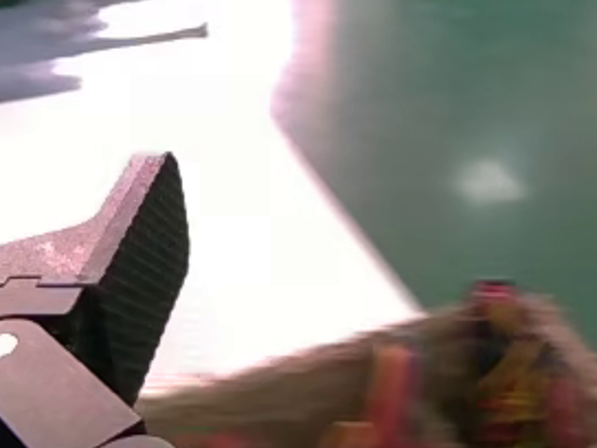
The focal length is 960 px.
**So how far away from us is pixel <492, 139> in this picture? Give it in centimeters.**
219.1cm

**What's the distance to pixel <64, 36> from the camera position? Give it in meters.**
1.813m

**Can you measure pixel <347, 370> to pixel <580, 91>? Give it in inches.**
80.8in

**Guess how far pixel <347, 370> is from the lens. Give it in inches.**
18.1in

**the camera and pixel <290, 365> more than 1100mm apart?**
no

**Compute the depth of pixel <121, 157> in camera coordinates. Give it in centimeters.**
100.5cm

